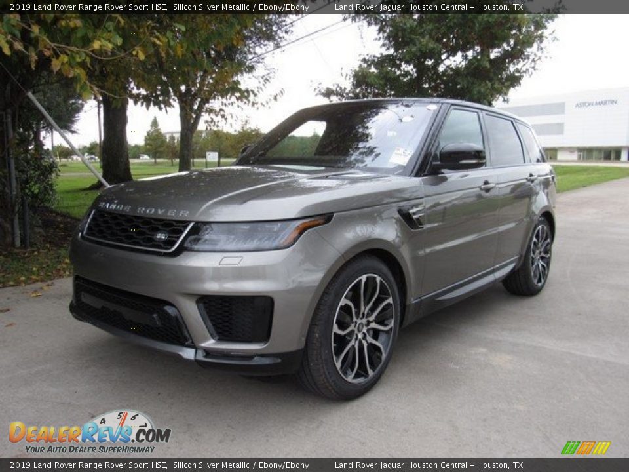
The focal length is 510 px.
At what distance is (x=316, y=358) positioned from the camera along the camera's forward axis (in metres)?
2.74

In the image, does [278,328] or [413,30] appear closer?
[278,328]

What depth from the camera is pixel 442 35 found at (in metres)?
11.4

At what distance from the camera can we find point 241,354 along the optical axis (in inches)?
101

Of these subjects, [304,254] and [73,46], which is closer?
[304,254]

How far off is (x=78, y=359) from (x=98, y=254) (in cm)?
108

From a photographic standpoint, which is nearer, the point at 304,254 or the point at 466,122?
the point at 304,254

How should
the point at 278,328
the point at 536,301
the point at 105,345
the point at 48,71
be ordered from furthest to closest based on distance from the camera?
the point at 48,71 → the point at 536,301 → the point at 105,345 → the point at 278,328

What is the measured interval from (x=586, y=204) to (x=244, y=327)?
1375 cm

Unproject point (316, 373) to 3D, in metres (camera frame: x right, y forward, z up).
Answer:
(0.01, 2.78, -0.75)

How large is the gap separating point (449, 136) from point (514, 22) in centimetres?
865

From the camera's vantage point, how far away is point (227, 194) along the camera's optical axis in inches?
110

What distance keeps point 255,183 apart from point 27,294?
3.34 meters

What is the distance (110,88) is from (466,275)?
15.9 ft

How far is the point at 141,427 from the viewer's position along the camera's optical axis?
273cm

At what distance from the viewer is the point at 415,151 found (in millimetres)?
3541

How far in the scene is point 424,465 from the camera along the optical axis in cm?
245

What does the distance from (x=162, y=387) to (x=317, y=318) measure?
1.16m

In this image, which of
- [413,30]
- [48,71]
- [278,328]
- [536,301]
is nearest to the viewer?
[278,328]

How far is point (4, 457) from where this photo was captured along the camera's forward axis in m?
2.45

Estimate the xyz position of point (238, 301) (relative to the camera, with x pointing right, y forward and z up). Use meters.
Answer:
(-0.38, 2.55, -0.33)

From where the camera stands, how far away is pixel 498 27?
11000mm

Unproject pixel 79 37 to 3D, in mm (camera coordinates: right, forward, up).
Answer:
(-1849, 4004, 1565)
